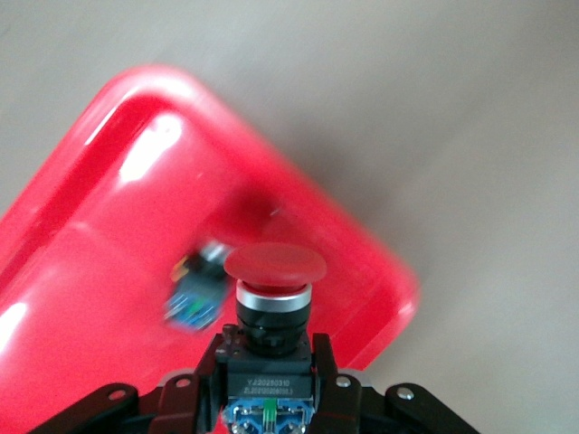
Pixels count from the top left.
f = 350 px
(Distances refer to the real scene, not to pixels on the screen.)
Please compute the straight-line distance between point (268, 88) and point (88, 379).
266mm
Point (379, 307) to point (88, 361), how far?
237mm
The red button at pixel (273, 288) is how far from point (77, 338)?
216mm
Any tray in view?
yes
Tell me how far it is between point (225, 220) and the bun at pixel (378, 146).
The camera can't see the bun from here.
